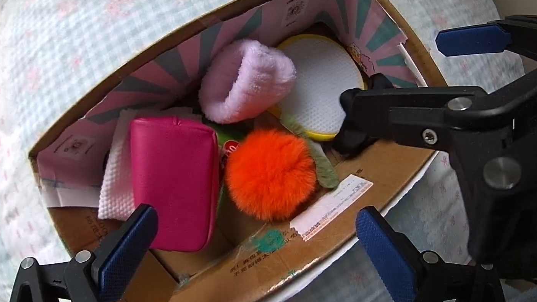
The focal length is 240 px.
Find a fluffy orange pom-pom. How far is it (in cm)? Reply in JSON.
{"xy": [271, 176], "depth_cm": 16.8}
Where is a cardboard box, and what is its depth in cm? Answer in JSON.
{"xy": [178, 293], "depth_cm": 17.4}
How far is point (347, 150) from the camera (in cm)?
20.6
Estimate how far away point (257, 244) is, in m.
0.179
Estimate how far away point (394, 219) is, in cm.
23.3
